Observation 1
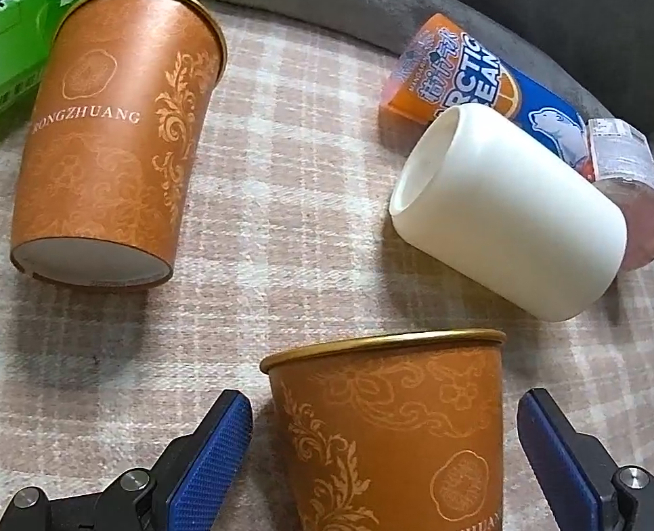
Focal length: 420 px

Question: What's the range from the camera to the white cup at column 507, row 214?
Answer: around 14.8 cm

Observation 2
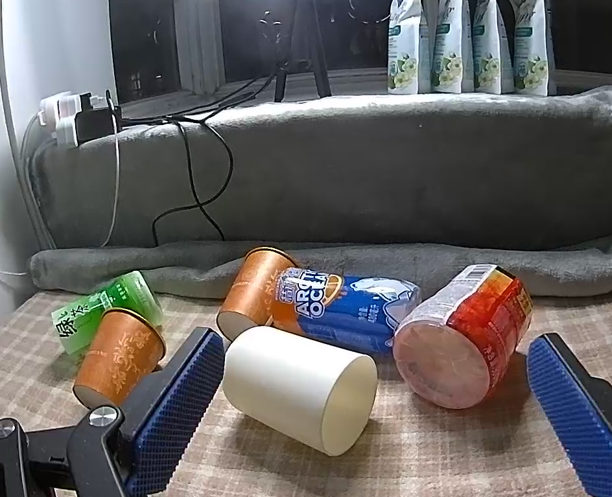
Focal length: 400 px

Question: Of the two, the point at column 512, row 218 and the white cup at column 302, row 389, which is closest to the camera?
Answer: the white cup at column 302, row 389

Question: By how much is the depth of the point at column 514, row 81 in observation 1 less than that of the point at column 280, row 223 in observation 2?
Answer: 26.0 cm

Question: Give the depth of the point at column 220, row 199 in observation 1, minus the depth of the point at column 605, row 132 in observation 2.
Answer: -15.3 cm

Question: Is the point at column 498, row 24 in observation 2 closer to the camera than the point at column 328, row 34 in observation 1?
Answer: no

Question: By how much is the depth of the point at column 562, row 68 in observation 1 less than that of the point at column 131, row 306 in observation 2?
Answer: 8.8 cm

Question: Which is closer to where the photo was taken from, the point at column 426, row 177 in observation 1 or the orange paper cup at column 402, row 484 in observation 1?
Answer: the orange paper cup at column 402, row 484 in observation 1

